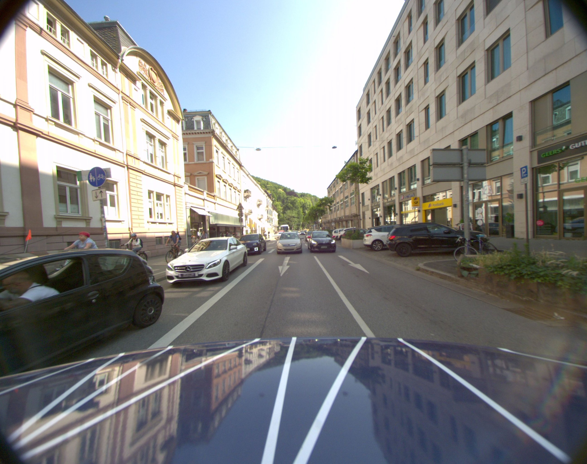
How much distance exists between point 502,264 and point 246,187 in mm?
43083

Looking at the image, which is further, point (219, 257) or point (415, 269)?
point (415, 269)

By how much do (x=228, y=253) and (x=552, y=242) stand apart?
51.9ft

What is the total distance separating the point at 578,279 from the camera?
139 inches

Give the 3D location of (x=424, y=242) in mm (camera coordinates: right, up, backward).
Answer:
(6208, -418, -9852)

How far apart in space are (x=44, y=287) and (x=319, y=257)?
10674 mm

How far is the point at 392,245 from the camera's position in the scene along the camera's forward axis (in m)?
10.4

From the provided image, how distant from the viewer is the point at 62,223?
9169 millimetres

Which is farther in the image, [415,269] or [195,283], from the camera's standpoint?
[415,269]

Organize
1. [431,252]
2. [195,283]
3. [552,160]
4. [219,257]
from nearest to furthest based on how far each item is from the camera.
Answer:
[195,283] → [219,257] → [431,252] → [552,160]

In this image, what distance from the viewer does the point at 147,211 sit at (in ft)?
47.3

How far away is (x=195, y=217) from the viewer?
939 inches

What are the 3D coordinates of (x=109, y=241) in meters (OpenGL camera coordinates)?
(-10.19, -0.42, -11.34)

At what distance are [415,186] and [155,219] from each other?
82.8 feet

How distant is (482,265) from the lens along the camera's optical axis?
4997mm

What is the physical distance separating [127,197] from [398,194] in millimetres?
27252

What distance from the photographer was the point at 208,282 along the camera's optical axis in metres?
6.14

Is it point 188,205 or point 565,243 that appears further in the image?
point 188,205

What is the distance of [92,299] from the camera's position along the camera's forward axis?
9.21ft

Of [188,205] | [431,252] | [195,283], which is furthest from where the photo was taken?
[188,205]

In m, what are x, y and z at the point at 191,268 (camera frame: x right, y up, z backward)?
(-3.03, -1.01, -6.06)

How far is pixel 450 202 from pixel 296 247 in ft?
45.9

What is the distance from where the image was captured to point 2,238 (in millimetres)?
7199
